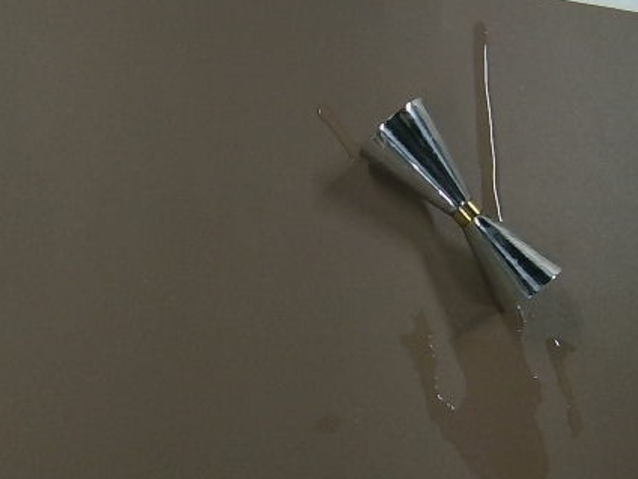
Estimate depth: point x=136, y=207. roughly 0.368 m
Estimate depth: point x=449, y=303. roughly 0.380 m
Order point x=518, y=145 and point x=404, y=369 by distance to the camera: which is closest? point x=404, y=369
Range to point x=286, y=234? roughly 0.377 m
